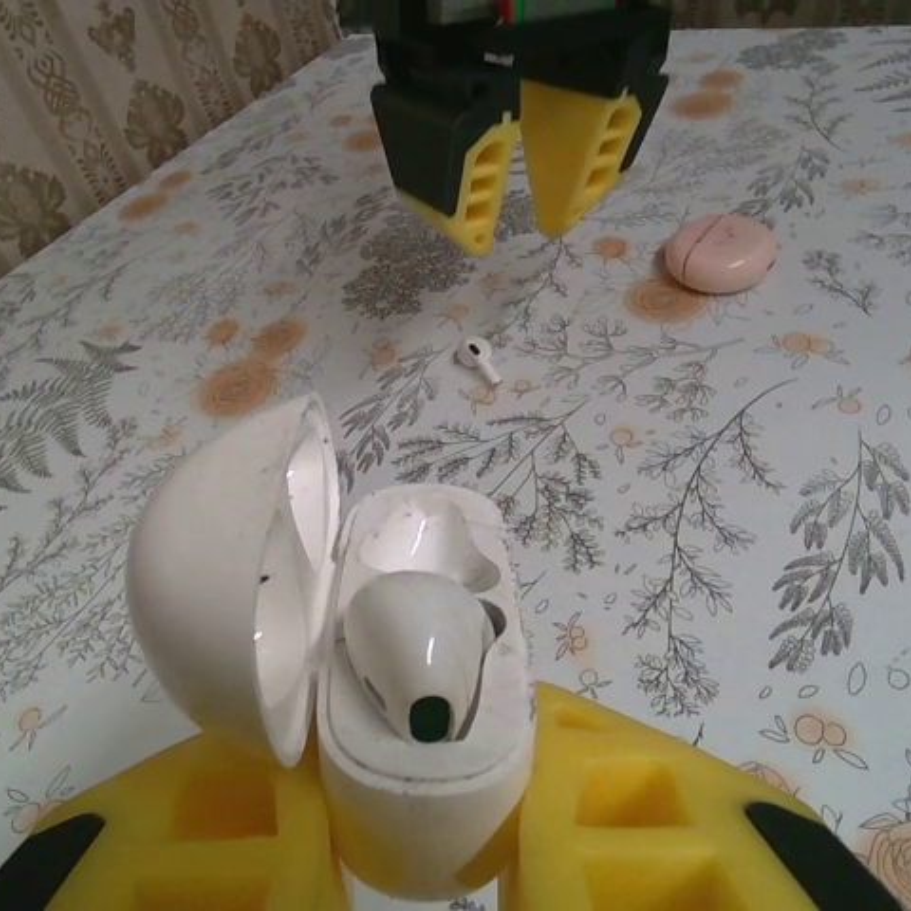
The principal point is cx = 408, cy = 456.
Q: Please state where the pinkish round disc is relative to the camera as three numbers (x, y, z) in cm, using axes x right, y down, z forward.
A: (14.7, -9.5, 34.7)
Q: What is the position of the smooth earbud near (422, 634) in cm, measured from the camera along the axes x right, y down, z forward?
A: (0.1, 1.6, 6.5)
